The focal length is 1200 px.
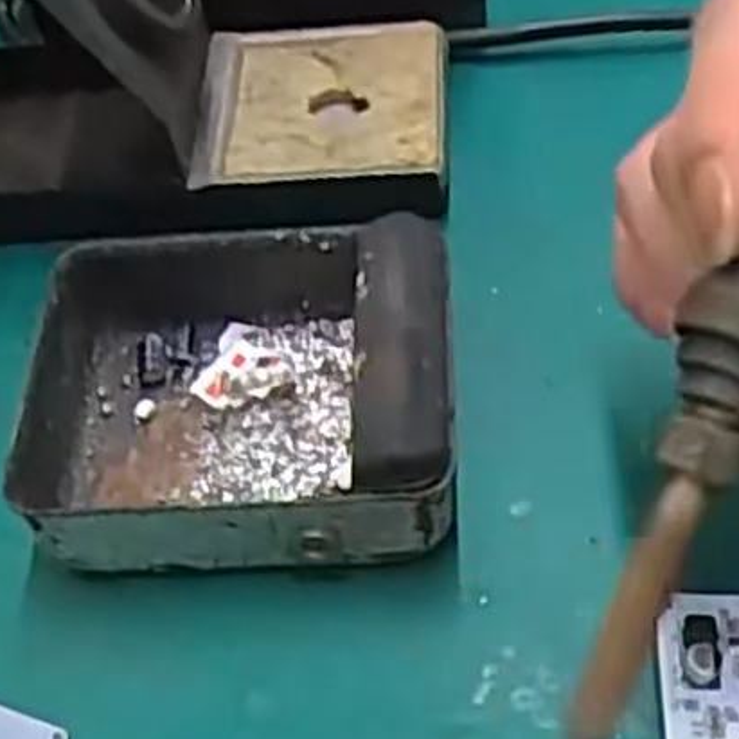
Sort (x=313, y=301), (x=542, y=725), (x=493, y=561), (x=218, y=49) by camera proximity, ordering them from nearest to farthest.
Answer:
(x=542, y=725)
(x=493, y=561)
(x=313, y=301)
(x=218, y=49)

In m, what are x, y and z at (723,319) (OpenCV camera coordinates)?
(0.050, -0.007, 0.171)

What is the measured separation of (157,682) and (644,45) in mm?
237

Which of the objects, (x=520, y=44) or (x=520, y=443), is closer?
(x=520, y=443)

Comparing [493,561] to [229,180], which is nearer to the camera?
[493,561]

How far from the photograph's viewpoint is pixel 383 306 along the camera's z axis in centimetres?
25.9

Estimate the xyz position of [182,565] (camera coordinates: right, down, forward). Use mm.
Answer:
(-40, 42, 256)

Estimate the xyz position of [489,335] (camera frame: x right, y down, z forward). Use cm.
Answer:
(2.9, -0.8, 29.2)

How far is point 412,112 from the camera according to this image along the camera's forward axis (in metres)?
0.332

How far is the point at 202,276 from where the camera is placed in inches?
11.57

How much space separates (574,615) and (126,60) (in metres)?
0.172

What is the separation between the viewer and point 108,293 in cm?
29.7

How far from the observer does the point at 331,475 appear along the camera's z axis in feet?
0.885

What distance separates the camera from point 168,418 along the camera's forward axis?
288 mm

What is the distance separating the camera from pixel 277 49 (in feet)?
1.176

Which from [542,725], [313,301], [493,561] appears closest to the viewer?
[542,725]

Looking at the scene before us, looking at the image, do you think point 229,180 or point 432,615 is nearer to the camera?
point 432,615

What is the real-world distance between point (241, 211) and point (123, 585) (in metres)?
0.114

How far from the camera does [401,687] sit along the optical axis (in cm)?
23.8

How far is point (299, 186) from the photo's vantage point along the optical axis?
1.049 ft

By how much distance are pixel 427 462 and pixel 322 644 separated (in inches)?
1.82

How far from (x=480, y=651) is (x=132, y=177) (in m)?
0.159

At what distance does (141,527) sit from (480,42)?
0.647 ft
